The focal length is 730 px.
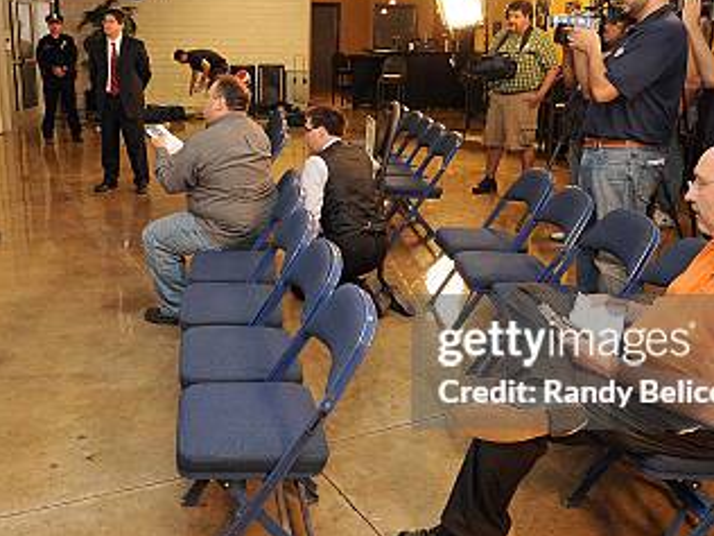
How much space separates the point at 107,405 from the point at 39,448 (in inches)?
13.6

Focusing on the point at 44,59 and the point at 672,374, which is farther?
the point at 44,59

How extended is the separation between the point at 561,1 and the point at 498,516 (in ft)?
31.8

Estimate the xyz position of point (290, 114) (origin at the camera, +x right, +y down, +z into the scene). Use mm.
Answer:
(-1122, -2554, 11928)

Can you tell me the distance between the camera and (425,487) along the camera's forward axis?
2507mm

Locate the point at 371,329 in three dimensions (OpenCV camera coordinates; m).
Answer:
(0.03, 0.15, 1.82)

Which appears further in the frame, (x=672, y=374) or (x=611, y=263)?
(x=611, y=263)

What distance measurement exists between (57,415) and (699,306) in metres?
2.23

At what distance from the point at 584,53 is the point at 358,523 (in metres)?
2.25

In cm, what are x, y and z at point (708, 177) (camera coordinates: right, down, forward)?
(84, -22, 185)

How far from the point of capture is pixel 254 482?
241 cm

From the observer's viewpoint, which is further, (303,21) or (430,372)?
(303,21)

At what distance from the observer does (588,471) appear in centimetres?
250

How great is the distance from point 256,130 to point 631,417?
2.07 metres

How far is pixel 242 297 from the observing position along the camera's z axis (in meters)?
2.80

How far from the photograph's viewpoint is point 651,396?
6.38 ft

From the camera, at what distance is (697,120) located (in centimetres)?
515

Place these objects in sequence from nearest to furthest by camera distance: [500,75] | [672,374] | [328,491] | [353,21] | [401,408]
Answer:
[672,374], [328,491], [401,408], [500,75], [353,21]

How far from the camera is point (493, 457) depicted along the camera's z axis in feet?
6.53

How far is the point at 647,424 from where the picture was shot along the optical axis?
196cm

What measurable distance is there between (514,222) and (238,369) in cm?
400

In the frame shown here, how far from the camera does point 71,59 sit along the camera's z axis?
9.55m

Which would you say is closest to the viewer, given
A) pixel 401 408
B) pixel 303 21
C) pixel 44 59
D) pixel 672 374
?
pixel 672 374
